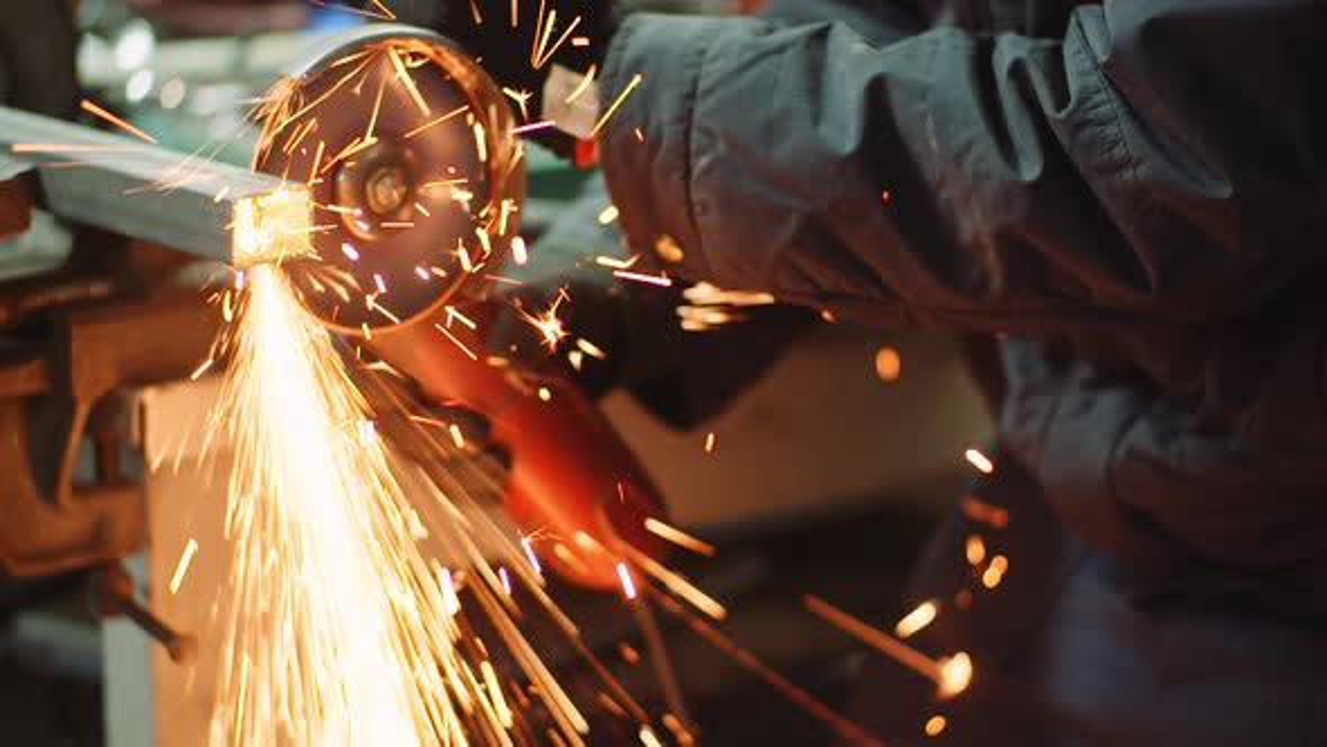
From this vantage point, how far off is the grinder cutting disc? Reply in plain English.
Measured from the camera, the grinder cutting disc is 997mm away.
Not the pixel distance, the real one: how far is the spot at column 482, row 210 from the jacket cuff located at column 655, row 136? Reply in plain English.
distance from the spot at column 482, row 210 to the jacket cuff located at column 655, row 136 is roughly 128mm
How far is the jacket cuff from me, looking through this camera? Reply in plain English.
From the lens, the jacket cuff is about 1121mm away.
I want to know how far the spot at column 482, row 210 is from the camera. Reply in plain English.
In this image, the depth of the spot at column 482, row 210 is roughly 1022mm.
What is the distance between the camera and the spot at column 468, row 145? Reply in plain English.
The camera depth at the spot at column 468, row 145 is 1011mm.
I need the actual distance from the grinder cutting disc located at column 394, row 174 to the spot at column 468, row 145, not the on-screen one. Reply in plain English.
The distance of the grinder cutting disc located at column 394, row 174 from the spot at column 468, row 145 is about 35mm.
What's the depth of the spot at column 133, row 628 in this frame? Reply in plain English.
As far as I can tell, the spot at column 133, row 628 is 1158mm from the camera.
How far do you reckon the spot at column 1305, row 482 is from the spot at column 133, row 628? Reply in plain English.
Measured in 3D, the distance from the spot at column 1305, row 482 to the spot at column 133, row 628 is 549mm.
